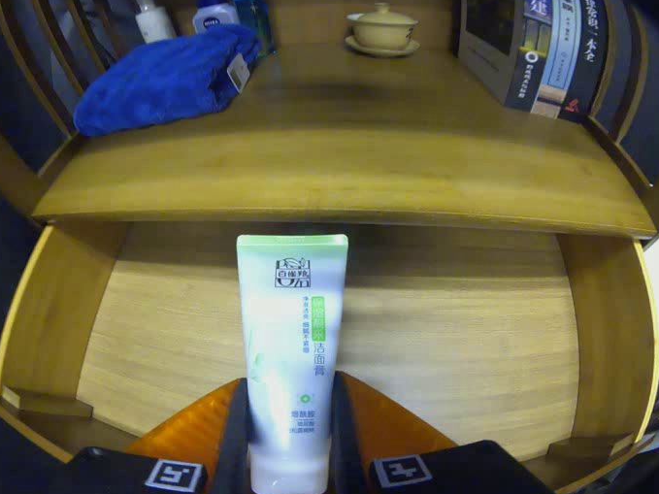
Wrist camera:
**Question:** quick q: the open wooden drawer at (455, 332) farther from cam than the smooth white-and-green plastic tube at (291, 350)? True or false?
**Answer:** true

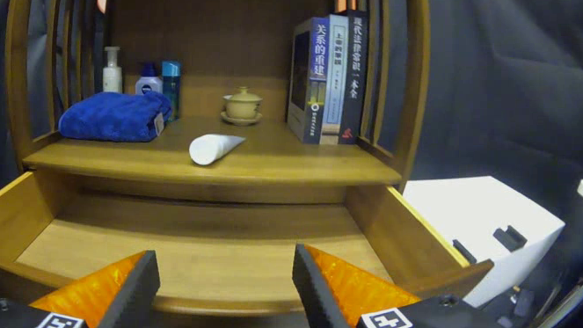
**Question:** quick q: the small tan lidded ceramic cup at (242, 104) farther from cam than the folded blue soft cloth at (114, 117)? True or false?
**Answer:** true

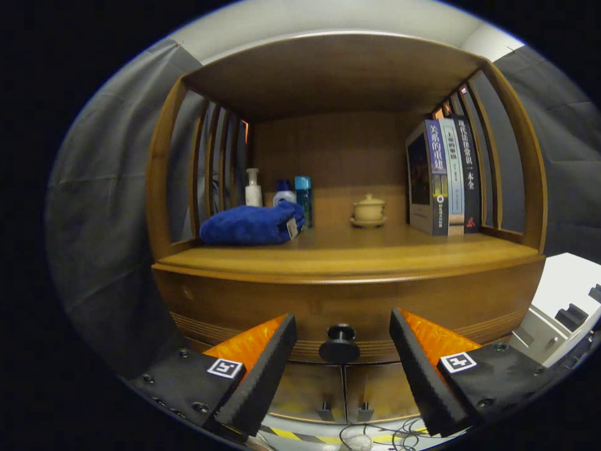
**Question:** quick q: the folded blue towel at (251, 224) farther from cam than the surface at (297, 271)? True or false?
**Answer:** true

